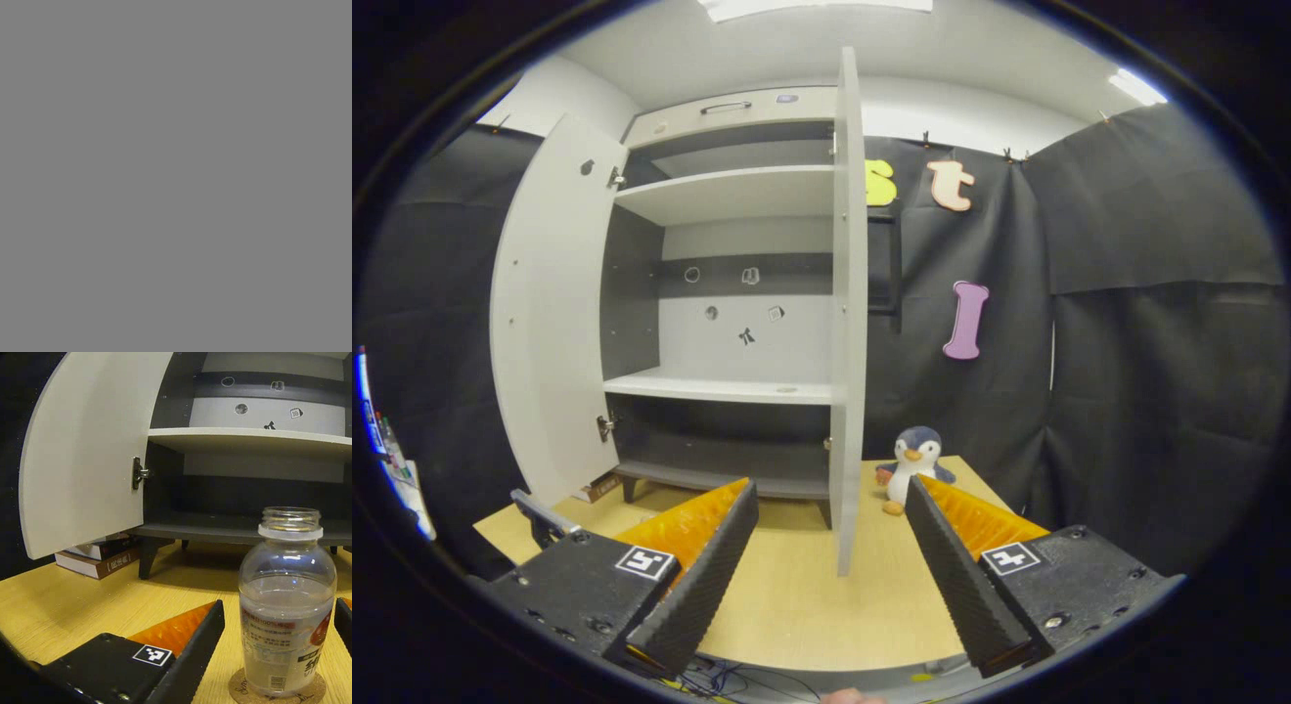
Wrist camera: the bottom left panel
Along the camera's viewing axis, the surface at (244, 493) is 0.595 m out.
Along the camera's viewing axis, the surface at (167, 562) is 0.581 m out.
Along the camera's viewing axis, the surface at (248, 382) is 0.513 m out.
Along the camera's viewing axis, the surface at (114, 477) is 0.324 m out.
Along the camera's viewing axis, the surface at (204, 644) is 0.116 m out.
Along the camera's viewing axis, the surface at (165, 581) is 0.468 m out.
